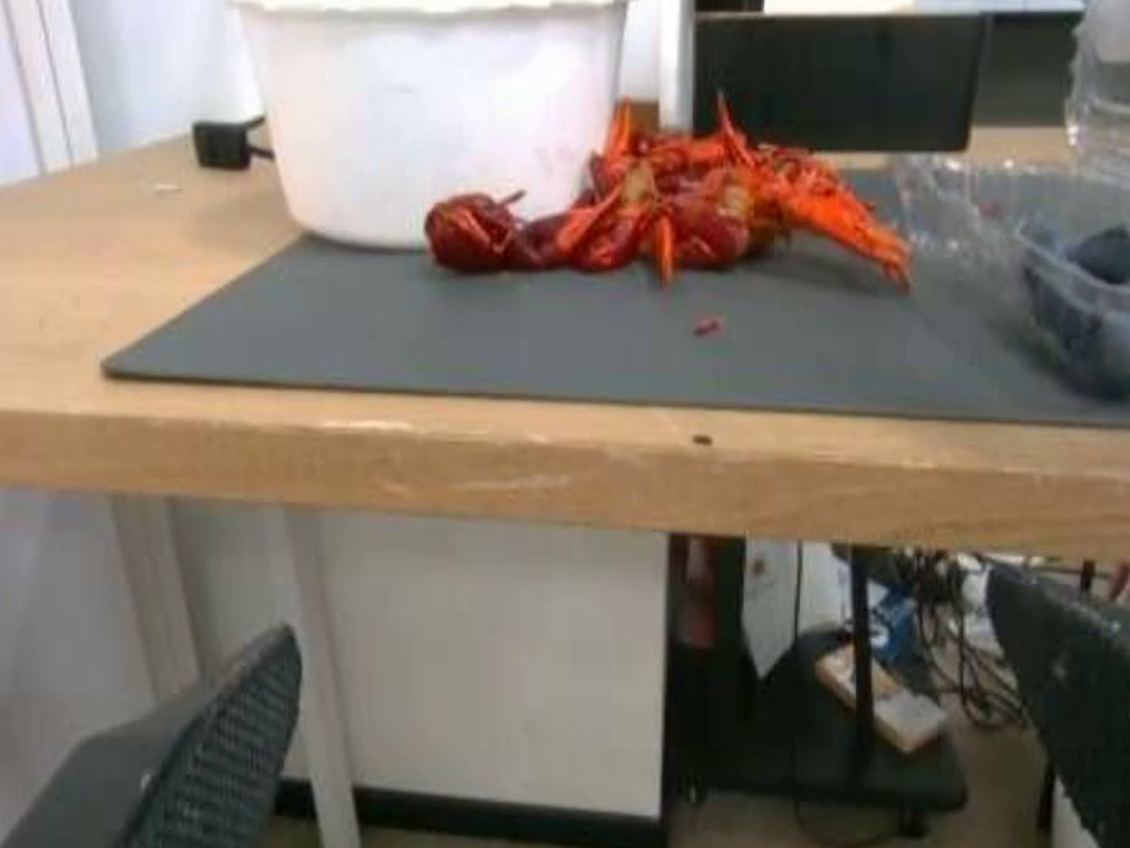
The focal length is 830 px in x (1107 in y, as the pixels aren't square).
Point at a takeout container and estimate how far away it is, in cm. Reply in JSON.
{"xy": [409, 97], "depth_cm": 40.1}
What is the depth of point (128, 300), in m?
0.394
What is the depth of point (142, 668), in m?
0.999
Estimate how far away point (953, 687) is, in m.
1.435
